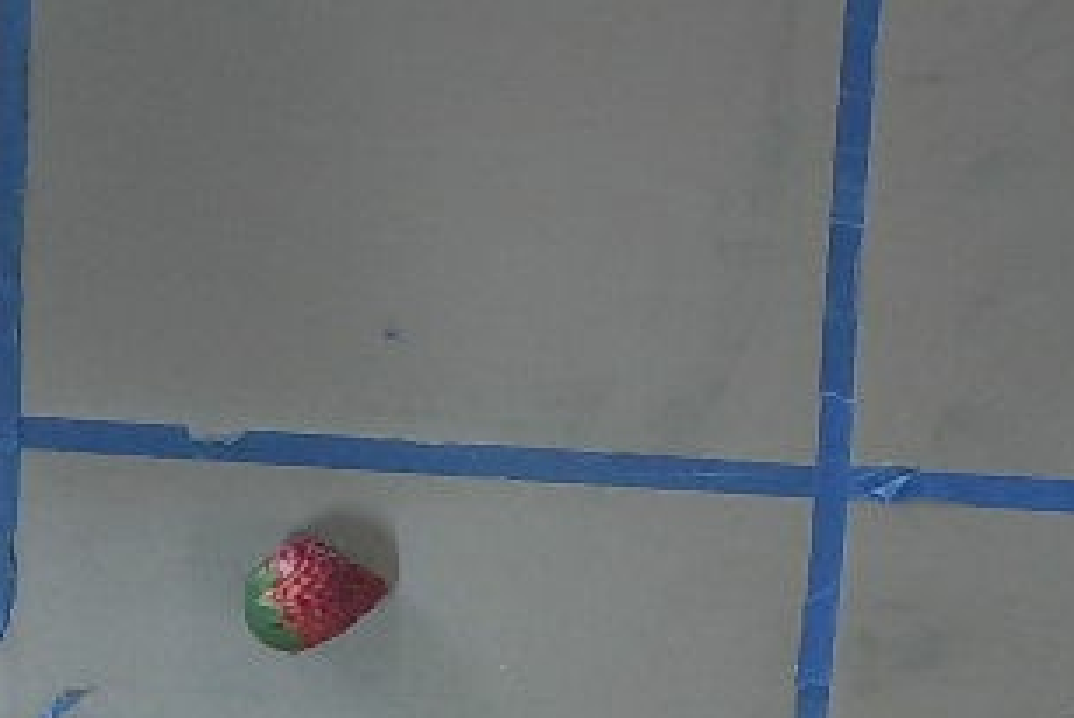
true width of the bumpy strawberry at column 309, row 590: 3.3 centimetres.
camera range to the bumpy strawberry at column 309, row 590: 45.6 centimetres.
